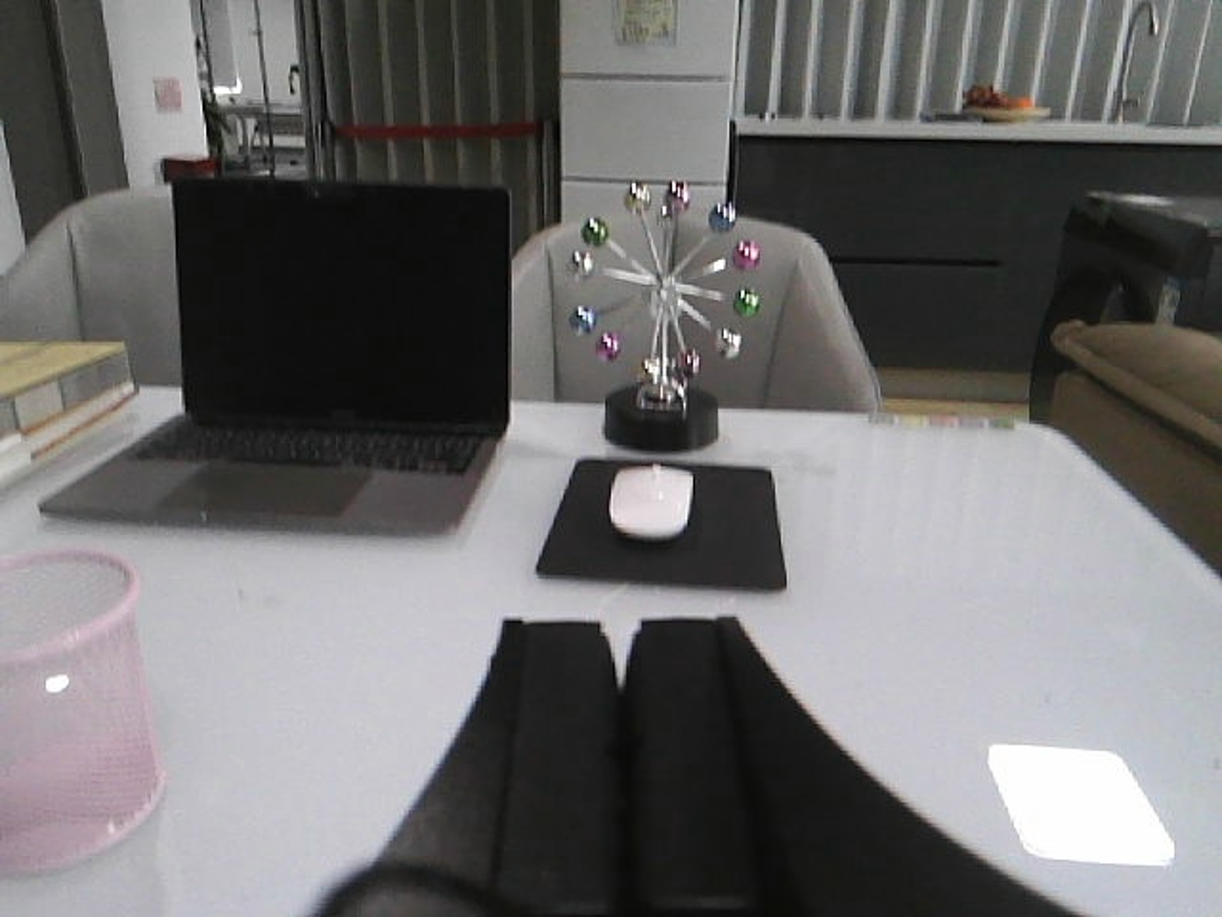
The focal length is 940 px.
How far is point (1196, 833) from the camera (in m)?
0.403
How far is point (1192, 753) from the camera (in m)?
0.451
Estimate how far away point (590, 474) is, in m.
0.764
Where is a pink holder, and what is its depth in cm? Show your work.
Location: (83, 778)
Opposite edges: (82, 551), (82, 858)
Span in the image = 858 − 551 = 307 px
Real span ≈ 12.7 cm
Distance from the camera = focal length × real span / span in the image = 940 × 12.7 / 307 = 38.9 cm
